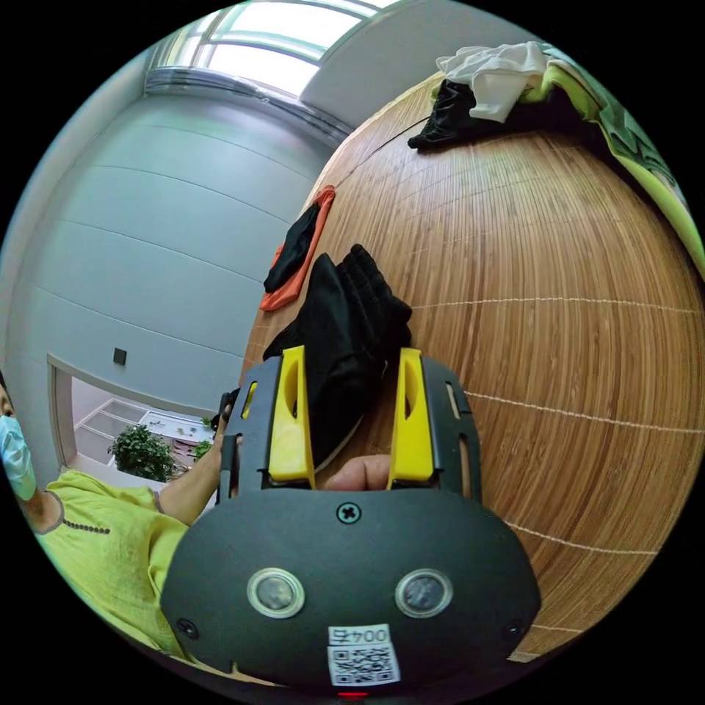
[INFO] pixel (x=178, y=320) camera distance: 112 cm
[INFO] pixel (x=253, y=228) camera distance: 133 cm
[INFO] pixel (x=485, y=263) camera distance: 14 cm
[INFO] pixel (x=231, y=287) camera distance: 132 cm
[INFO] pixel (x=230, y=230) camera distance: 122 cm
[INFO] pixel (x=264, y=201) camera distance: 133 cm
